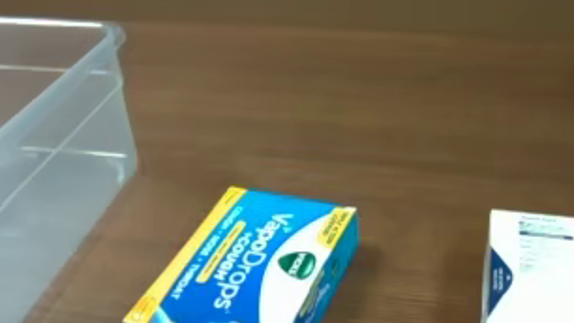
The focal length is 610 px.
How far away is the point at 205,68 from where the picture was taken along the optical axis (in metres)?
0.566

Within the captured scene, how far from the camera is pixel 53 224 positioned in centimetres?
35.8

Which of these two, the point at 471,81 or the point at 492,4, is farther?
the point at 492,4

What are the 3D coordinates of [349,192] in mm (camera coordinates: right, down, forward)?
(43, 21, 400)

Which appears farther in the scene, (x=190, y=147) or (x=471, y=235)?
(x=190, y=147)

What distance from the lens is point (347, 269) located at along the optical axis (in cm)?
34.2

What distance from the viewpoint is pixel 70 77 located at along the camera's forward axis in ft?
1.132

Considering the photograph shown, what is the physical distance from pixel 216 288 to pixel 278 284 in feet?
0.101

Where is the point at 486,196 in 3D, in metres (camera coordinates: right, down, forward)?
(0.130, 0.023, 0.383)

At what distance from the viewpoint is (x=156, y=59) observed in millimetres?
592

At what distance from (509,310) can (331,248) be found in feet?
0.320

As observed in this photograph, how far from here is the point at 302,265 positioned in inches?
12.12

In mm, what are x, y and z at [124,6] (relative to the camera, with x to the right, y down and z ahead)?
(-169, -164, 683)

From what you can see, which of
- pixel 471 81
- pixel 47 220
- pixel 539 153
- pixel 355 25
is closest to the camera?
pixel 47 220

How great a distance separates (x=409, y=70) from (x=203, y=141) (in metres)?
0.193

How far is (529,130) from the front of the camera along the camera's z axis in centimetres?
44.0

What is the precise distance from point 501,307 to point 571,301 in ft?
0.104

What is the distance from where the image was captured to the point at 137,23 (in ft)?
2.187

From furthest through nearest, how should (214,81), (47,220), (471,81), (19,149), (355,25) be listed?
(355,25), (214,81), (471,81), (47,220), (19,149)

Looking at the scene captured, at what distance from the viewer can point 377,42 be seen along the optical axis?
58.5 cm

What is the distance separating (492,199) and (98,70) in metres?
0.253

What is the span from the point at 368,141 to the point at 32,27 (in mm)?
233

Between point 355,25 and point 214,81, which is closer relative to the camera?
point 214,81
